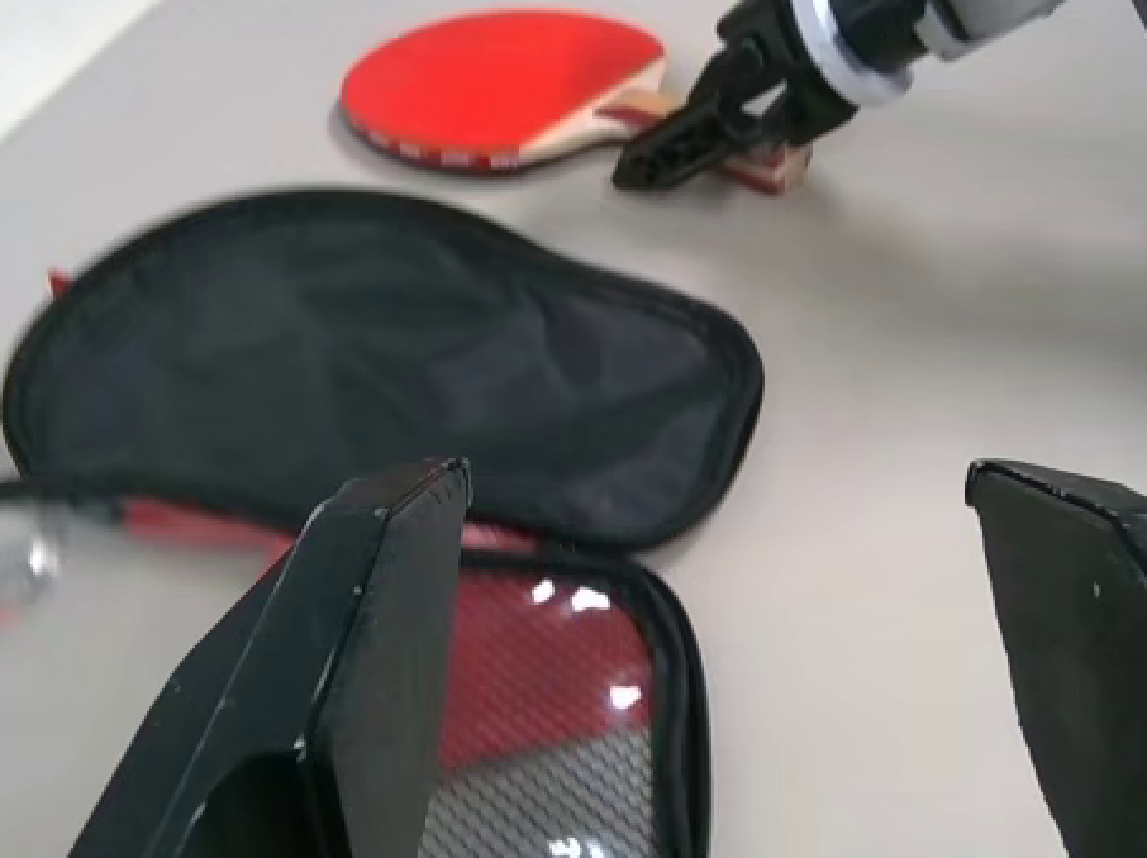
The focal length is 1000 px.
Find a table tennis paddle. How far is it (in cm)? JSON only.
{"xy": [492, 92], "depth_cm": 48.2}
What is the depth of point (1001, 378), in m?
0.33
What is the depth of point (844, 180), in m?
0.41
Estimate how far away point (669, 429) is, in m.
0.31
